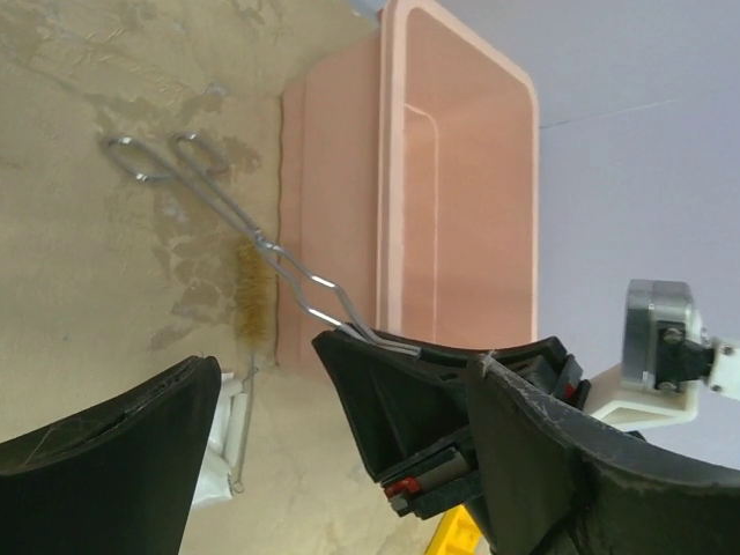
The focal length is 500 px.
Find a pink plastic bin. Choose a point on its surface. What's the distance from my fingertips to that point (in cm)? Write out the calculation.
Where the fingertips would meet: at (339, 366), depth ≈ 14.8 cm
Pink plastic bin: at (428, 191), depth ≈ 52.4 cm
Forward = object depth - fingertip depth = 52.4 - 14.8 = 37.6 cm
Right of the fingertips ≈ 7.4 cm
Down from the fingertips ≈ -12.1 cm
Straight-line distance = sqrt(forward^2 + right^2 + down^2) = sqrt(37.6^2 + 7.4^2 + (-12.1)^2) = 40.2 cm
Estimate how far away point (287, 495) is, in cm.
42.5
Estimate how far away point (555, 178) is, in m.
0.778
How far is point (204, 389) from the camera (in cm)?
13.4
